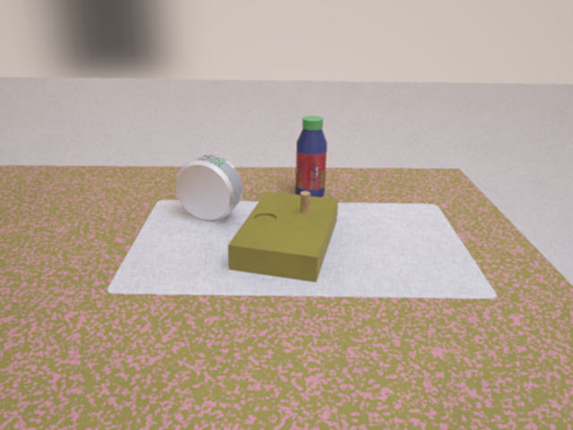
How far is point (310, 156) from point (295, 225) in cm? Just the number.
15.6
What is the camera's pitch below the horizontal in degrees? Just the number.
26
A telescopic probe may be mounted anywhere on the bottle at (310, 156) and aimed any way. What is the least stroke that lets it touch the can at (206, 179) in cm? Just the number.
10.6
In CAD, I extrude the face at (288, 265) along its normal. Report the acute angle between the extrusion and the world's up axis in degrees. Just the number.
90
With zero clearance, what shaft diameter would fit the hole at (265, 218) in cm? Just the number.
2.8
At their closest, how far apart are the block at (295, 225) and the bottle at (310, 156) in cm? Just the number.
6.2
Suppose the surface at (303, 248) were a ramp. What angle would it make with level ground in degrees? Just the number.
0
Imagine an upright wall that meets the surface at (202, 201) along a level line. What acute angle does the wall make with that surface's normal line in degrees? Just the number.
90
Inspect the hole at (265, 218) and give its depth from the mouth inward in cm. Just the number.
0.3
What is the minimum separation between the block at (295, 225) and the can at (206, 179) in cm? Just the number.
2.6
